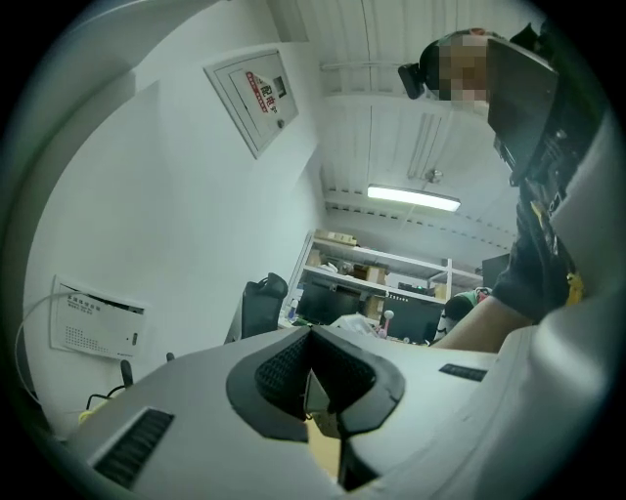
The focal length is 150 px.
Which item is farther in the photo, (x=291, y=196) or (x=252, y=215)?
(x=291, y=196)

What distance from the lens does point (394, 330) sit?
1120 mm

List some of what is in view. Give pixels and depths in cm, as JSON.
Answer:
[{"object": "strip light", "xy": [413, 198], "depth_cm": 153.3}]

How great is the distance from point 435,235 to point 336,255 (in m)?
2.02

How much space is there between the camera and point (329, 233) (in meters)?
2.04

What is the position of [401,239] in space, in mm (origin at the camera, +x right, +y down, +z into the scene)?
(1676, -182, 2511)

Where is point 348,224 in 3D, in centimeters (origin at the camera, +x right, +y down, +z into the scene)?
(72.2, -49.8, 281.8)

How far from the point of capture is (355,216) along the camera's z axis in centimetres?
284.5

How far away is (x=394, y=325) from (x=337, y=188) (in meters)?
2.22

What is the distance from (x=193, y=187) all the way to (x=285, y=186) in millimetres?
633

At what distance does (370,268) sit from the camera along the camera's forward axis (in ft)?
6.89

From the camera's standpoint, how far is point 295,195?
1.57 metres

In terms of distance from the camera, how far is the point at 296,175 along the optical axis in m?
1.07

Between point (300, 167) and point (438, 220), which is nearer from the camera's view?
point (300, 167)

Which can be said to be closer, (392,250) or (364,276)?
(364,276)

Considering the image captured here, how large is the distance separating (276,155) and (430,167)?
6.332 feet

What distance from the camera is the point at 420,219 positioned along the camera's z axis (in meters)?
2.32

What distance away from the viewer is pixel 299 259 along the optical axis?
6.721 feet
